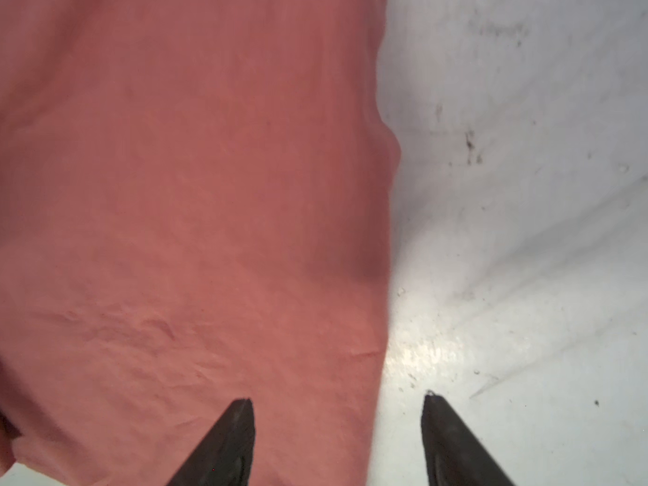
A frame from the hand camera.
Work out how far pixel (250, 363) is from the camera's viewpoint.
Options: 18 cm | 30 cm
18 cm
Is pixel (9, 215) more in the foreground than pixel (560, 239)?
Options: No | Yes
No
For pixel (150, 68) and pixel (493, 375), whose distance to the camera is larger?
Options: pixel (150, 68) | pixel (493, 375)
pixel (150, 68)
Check whether the distance from the camera to pixel (605, 277) exceeds 28 cm.
Options: Yes | No
No
